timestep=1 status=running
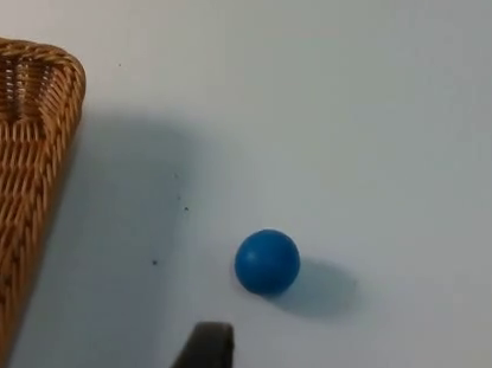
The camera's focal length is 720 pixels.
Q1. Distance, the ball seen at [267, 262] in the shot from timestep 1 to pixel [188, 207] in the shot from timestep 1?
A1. 0.094 m

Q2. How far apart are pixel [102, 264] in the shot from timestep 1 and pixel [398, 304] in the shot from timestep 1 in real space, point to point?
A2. 0.204 m

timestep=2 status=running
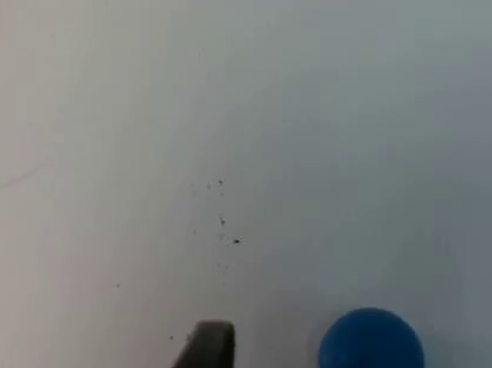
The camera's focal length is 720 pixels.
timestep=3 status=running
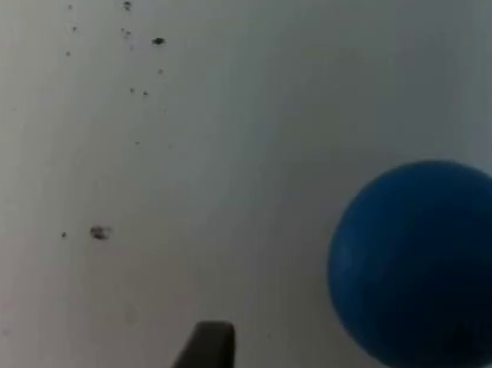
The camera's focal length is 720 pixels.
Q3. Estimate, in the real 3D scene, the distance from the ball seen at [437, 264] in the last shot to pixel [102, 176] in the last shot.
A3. 0.087 m

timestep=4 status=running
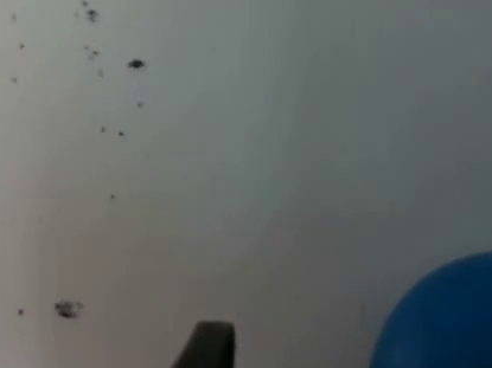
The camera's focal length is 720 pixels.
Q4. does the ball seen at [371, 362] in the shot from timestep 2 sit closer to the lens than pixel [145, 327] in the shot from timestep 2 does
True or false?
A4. true

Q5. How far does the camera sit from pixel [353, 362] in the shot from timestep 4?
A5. 0.139 m

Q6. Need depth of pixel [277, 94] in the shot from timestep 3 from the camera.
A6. 0.177 m

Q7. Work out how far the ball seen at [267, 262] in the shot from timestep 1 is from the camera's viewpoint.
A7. 0.460 m

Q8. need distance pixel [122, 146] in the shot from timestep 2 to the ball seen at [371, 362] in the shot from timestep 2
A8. 0.160 m

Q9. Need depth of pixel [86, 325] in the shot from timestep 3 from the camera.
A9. 0.182 m

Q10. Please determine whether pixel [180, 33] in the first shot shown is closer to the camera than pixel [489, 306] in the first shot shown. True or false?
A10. false

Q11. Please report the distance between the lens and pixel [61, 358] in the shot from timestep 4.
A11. 0.145 m

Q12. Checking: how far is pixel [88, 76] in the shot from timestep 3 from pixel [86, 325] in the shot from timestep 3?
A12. 0.062 m

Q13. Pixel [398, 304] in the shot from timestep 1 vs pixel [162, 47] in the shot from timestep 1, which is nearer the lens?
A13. pixel [398, 304] in the shot from timestep 1

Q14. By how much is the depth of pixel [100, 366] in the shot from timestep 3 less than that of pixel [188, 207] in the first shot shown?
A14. 0.347 m

